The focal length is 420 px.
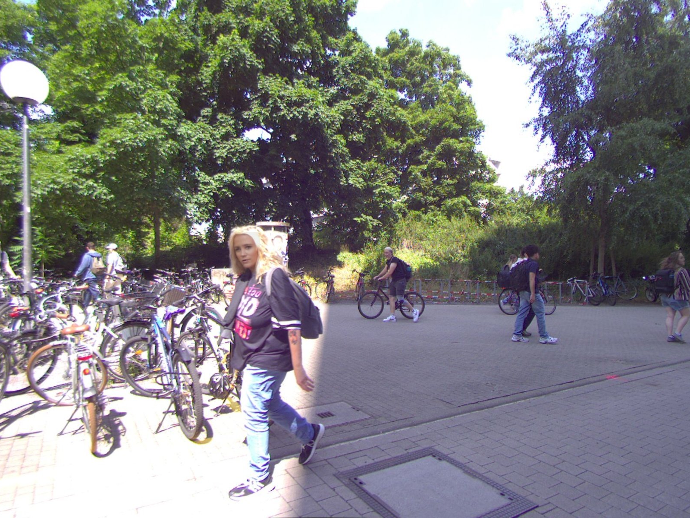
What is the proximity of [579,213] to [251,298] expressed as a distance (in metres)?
16.7

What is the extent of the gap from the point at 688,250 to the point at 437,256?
12.5 meters

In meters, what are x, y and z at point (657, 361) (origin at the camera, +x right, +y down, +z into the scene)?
(4.78, 1.51, 6.78)

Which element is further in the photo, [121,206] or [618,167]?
[618,167]

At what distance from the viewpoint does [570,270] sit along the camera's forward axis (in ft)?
61.8

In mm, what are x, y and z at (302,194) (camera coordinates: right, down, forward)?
(-1800, -2555, 17510)

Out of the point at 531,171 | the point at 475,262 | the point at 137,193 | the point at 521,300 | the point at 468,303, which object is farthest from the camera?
the point at 531,171

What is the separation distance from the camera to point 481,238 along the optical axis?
19.7 meters

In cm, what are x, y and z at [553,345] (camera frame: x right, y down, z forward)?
(373, 149, 784)

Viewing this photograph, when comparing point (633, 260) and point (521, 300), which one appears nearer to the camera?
point (521, 300)

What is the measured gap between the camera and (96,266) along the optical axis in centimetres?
1028

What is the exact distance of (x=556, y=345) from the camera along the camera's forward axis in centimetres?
780

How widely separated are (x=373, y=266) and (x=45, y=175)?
38.1ft

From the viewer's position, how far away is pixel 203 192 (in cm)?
1425

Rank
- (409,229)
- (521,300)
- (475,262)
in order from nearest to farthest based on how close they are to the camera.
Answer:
1. (521,300)
2. (475,262)
3. (409,229)

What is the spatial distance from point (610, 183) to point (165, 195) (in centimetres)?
1424

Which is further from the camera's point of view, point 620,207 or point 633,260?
point 633,260

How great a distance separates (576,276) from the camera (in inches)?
749

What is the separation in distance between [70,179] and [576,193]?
54.3ft

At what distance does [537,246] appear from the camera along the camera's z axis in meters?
18.8

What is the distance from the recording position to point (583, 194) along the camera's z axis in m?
17.4

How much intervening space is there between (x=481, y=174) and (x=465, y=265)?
13.1m

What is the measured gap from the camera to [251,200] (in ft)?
57.8
